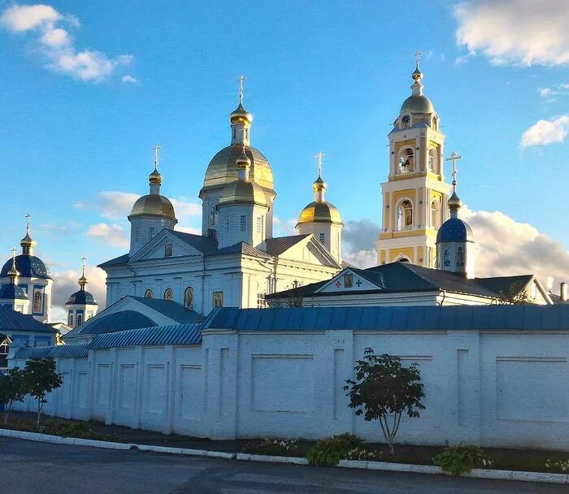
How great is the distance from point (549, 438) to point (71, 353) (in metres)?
18.8

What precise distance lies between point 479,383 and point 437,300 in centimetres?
1770

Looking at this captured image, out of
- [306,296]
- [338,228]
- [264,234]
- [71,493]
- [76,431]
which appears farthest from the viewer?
[338,228]

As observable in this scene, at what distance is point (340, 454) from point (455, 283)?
24.2 metres

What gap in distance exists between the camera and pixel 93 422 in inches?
1006

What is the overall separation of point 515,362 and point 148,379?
1053 centimetres

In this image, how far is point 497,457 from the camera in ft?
46.1

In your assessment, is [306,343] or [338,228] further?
[338,228]

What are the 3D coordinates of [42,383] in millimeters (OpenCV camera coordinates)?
(-7639, 4301, 25266)

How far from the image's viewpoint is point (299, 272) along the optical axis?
154ft

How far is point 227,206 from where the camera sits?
45.3 m

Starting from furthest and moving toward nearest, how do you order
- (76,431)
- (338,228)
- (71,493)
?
(338,228) > (76,431) > (71,493)

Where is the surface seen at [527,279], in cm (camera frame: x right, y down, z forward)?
(1223, 165, 4019)

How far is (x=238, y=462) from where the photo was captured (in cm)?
1496

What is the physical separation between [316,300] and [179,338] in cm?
1655

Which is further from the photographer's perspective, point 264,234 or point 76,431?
point 264,234

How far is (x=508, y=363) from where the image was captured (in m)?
15.9

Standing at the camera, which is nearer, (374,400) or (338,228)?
(374,400)

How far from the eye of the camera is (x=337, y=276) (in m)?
36.3

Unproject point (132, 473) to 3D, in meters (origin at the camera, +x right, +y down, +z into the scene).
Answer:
(-2.57, 3.82, 13.49)

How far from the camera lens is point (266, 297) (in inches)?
1628

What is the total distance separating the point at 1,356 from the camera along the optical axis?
5306cm

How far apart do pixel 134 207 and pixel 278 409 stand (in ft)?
116
